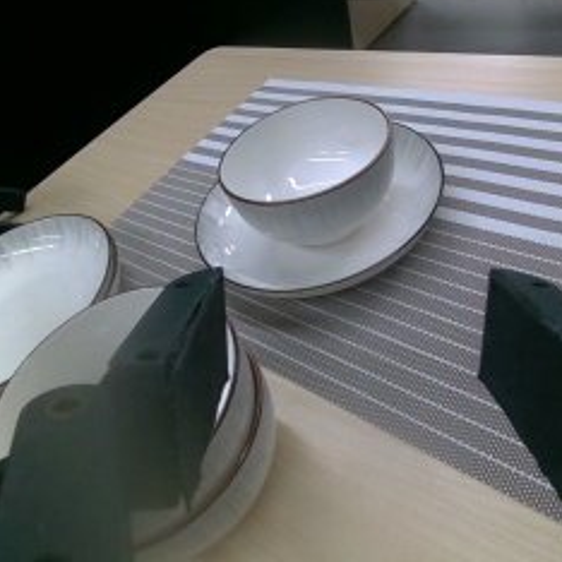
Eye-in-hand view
- Planning a pinch grasp on the white bowl located at [306, 164]: how wide is it?
- 11.4 centimeters
- Let me know the depth of the white bowl located at [306, 164].
- 36.9 centimeters
- Using depth, how far is the saucer located at [274, 267] from the white bowl located at [306, 164]?
- 7.6 centimeters
